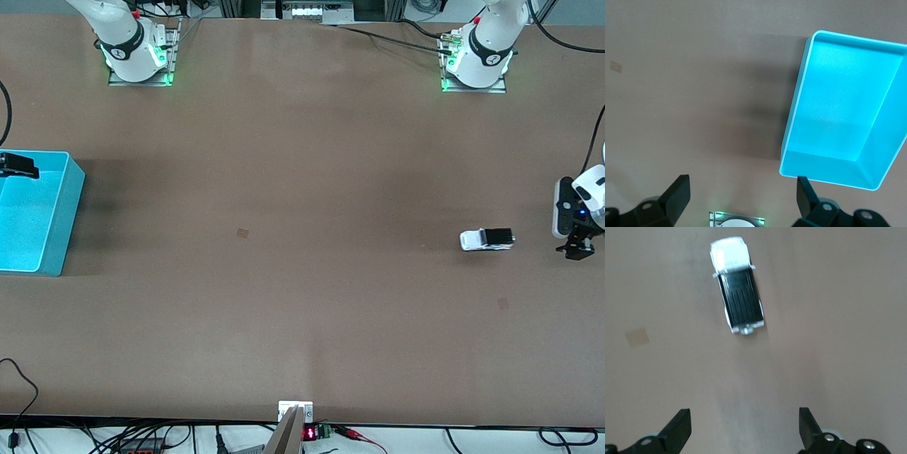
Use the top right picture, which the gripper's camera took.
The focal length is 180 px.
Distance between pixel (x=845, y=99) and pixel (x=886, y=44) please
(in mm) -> 153 mm
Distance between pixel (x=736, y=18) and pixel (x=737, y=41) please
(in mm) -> 49 mm
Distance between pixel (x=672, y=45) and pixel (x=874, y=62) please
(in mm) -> 473 mm
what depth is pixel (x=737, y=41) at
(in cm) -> 42.1 cm
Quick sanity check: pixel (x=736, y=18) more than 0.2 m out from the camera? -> Yes
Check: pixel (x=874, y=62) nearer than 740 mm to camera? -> Yes
